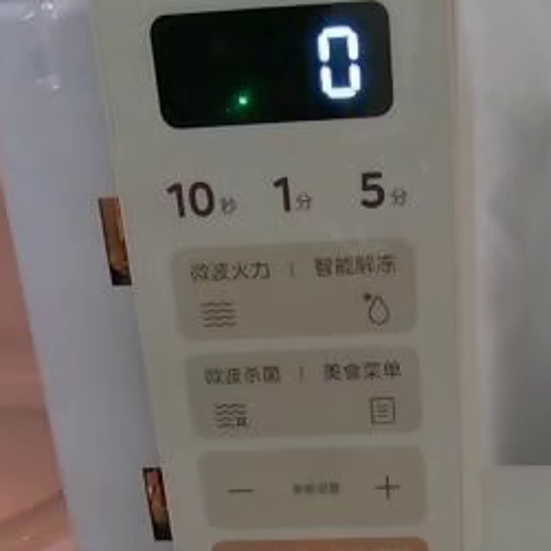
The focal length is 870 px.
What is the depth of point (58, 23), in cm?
19.0
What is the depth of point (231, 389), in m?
0.218
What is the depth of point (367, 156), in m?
0.196
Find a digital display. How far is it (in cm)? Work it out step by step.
Position in the image: (268, 62)
Opposite edges: (156, 72), (389, 57)
Apparent size = sqrt((389 - 156)**2 + (72 - 57)**2) = 233 px
Physical size ~ 5.2 cm
Depth = focal length * physical size / apparent size = 870 * 5.2 / 233 = 19.4 cm
